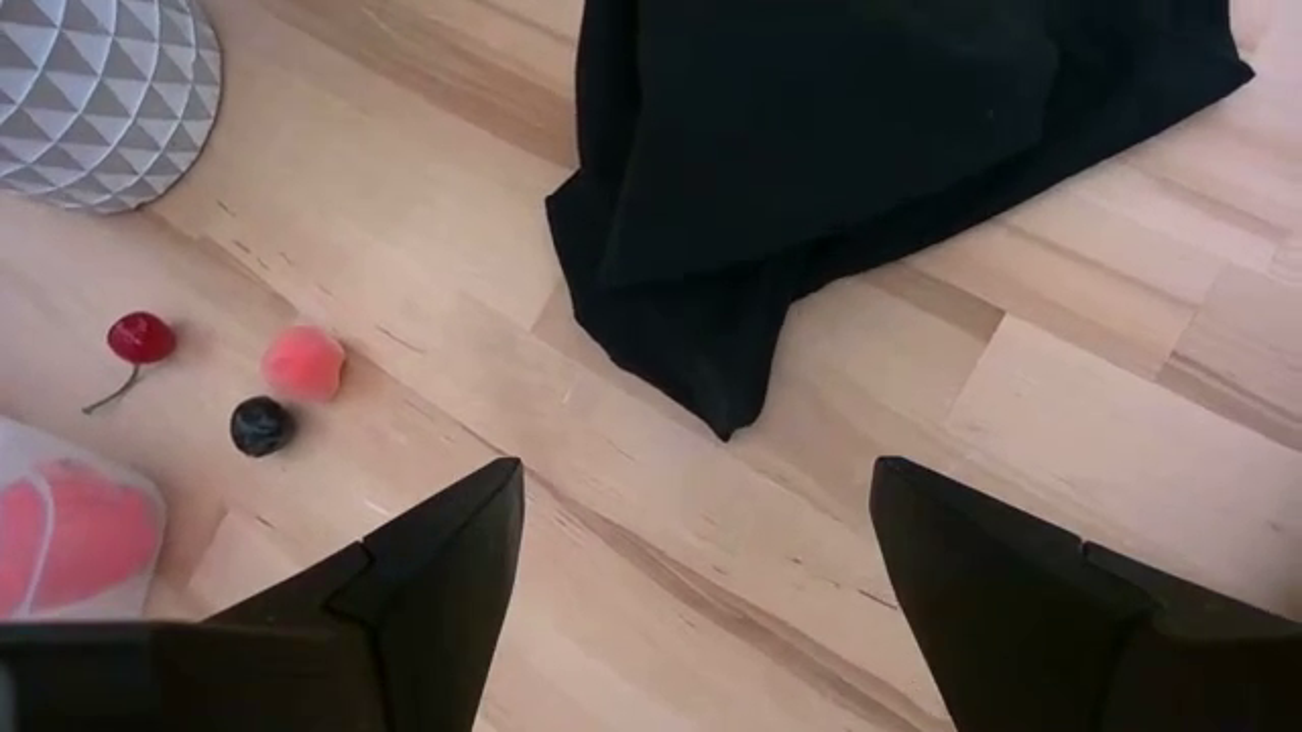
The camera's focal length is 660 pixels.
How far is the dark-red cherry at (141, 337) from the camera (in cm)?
30.5
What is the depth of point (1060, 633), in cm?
6.7
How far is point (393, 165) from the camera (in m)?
0.296
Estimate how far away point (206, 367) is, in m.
0.307
